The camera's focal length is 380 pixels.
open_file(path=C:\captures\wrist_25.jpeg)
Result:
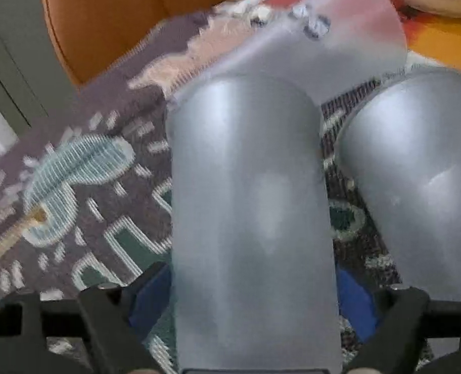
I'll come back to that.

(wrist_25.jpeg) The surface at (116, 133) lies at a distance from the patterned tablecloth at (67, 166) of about 2 inches.
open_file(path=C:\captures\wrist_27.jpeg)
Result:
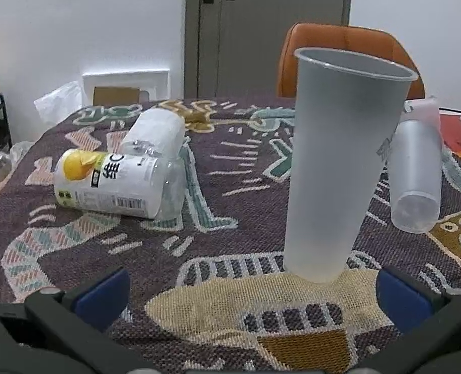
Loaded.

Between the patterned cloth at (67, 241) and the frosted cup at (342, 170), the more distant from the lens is the patterned cloth.
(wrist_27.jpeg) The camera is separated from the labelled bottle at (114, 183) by 14 inches.
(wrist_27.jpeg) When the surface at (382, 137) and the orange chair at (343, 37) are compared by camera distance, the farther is the orange chair at (343, 37).
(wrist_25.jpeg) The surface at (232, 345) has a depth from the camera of 4 inches.
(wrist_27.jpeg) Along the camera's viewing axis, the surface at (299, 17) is 70 inches out.
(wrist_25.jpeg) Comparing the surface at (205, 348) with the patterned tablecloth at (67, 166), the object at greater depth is the patterned tablecloth at (67, 166).
